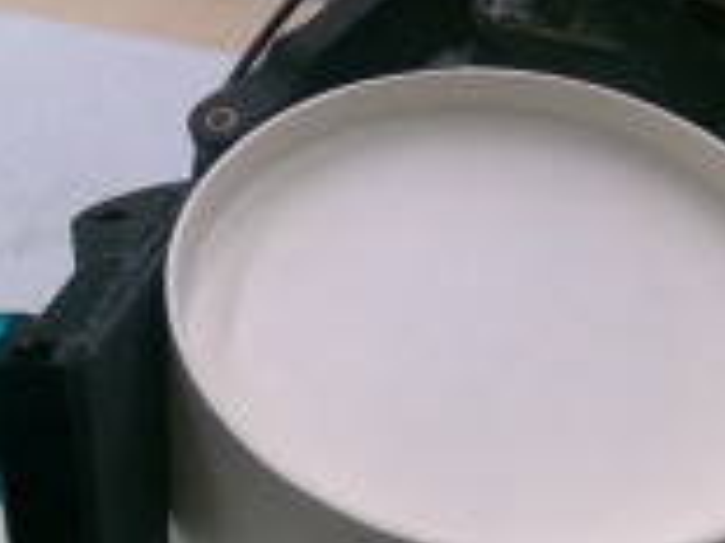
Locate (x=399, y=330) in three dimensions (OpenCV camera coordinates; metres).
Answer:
(0.003, 0.005, 0.085)

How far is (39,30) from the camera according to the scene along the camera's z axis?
1.546 feet

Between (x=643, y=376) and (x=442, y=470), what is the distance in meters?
0.019

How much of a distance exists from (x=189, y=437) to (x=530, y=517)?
0.028 meters

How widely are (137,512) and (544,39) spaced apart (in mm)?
98

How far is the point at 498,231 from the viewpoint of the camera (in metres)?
0.093

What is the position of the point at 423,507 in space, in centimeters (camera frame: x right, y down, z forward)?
(0.4, 1.7, 7.4)

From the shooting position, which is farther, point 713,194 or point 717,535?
point 713,194

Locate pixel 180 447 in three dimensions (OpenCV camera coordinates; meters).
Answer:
(-0.015, 0.015, 0.086)

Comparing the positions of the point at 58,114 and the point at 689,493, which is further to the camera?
the point at 58,114

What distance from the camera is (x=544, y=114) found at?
10.4cm

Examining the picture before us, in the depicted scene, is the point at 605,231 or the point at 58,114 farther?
the point at 58,114

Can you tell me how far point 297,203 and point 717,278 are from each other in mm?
39

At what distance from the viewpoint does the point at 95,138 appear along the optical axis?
1.335ft

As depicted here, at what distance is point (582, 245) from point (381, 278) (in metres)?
0.019

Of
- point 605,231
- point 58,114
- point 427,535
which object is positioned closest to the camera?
point 427,535

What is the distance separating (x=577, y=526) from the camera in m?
0.074

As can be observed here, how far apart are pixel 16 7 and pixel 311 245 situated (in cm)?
47.1

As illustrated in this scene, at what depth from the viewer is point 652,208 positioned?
0.094m

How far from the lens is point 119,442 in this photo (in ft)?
0.264

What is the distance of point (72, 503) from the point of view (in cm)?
7.7

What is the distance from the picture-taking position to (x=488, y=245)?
0.091 metres

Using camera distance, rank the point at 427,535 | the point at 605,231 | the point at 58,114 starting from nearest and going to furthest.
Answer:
1. the point at 427,535
2. the point at 605,231
3. the point at 58,114
